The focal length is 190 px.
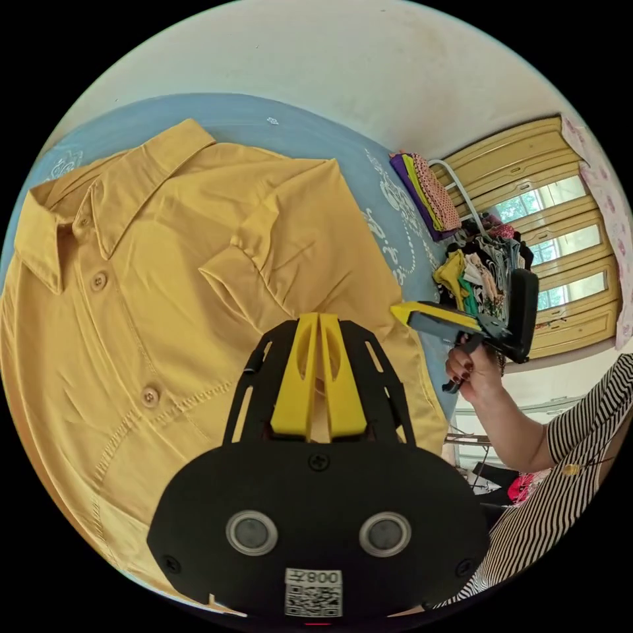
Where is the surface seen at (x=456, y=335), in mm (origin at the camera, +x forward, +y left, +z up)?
(182, -162, -17)

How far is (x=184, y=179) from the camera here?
110 millimetres

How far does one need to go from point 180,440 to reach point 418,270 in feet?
1.60

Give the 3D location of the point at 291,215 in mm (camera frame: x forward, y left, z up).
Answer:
(180, 29, 114)

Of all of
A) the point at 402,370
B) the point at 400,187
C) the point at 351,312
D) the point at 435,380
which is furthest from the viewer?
the point at 400,187

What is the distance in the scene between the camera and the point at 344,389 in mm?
75

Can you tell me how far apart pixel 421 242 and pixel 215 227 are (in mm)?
516

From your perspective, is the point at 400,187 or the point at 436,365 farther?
the point at 400,187

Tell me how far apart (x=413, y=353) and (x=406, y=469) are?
26.9 cm

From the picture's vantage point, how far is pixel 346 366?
3.35 inches

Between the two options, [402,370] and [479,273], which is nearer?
[402,370]

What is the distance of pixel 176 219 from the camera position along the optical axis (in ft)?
0.36

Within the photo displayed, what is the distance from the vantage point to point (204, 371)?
0.11 metres

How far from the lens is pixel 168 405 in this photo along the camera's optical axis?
0.09m

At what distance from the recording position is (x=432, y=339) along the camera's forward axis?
367mm

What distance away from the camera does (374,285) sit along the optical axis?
24.3 centimetres

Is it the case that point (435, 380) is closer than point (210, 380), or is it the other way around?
point (210, 380)

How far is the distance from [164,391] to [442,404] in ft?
1.62

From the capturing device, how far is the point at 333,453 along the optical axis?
1.92 inches

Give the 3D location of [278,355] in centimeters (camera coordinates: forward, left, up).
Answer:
(9.0, 2.0, -1.7)

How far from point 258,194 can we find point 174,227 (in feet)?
0.30

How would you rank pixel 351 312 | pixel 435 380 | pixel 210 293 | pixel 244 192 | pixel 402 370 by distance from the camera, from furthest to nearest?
pixel 435 380, pixel 402 370, pixel 351 312, pixel 244 192, pixel 210 293

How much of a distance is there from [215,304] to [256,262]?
0.05 meters
